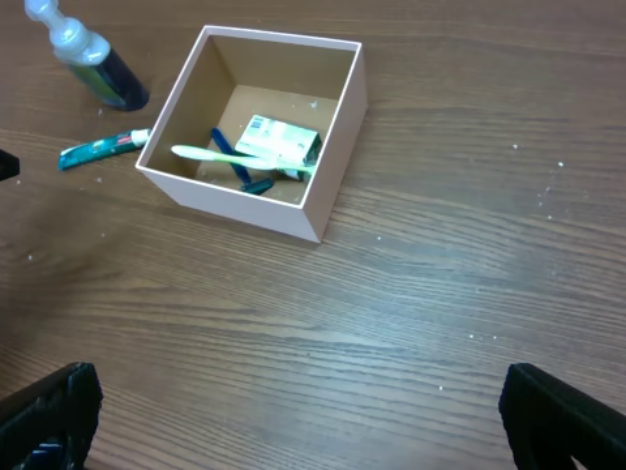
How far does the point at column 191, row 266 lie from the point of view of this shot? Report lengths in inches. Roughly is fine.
19in.
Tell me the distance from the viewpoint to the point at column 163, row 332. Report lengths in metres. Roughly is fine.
It's about 0.47m away.
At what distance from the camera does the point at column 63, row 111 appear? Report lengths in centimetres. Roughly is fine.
The depth is 61cm.
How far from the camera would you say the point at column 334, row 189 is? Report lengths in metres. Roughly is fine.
Close to 0.46m.
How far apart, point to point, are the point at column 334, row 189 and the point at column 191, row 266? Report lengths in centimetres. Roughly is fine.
About 19cm, straight-line.
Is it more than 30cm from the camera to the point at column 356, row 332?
yes
